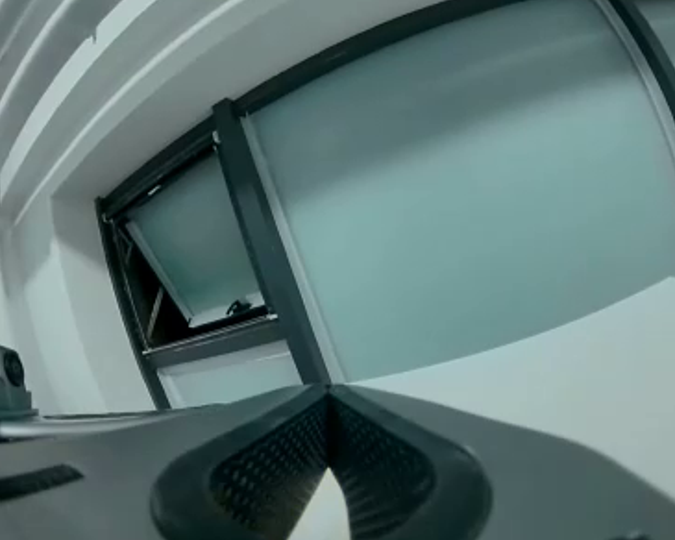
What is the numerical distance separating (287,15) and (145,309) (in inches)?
54.88

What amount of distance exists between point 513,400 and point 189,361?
120.5 cm

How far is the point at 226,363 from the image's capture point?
1114mm

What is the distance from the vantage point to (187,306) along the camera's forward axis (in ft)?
4.320

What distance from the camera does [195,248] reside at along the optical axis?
1.193 m

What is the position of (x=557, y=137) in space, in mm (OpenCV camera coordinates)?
(734, -424, 734)

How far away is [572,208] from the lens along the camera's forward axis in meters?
0.752

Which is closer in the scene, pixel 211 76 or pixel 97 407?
pixel 211 76

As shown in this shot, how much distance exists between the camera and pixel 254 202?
89.8cm

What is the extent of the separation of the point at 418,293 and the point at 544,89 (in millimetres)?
829

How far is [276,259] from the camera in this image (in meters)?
0.903

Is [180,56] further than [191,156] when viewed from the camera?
No

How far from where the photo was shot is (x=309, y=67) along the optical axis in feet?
2.785

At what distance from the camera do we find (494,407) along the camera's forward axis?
353 mm

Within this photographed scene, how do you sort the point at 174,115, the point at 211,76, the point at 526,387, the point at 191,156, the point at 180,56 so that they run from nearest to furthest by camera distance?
the point at 526,387 < the point at 180,56 < the point at 211,76 < the point at 174,115 < the point at 191,156

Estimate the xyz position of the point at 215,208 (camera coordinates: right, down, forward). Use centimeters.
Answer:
(-51.7, -25.9, 110.3)

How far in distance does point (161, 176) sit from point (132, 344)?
0.822 metres

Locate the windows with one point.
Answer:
(507, 208)
